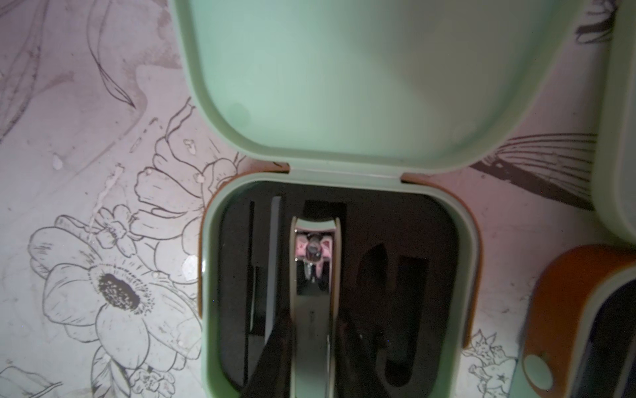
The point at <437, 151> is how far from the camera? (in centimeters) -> The camera is separated from the point at <437, 151> by 8.0 cm.
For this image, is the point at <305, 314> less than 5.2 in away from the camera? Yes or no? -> Yes
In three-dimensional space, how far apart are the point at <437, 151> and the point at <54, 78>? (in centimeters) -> The Euclidean distance from the point at <437, 151> to the point at <54, 78> measures 17.1 cm.
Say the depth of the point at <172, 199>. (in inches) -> In this image, the depth of the point at <172, 199> is roughly 4.2 in.
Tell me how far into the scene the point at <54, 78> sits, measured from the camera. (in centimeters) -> Relative to the camera, the point at <54, 78> sits at a depth of 10.4 cm.
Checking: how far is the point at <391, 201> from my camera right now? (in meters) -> Seen from the camera, the point at <391, 201> lies at a depth of 0.089 m.
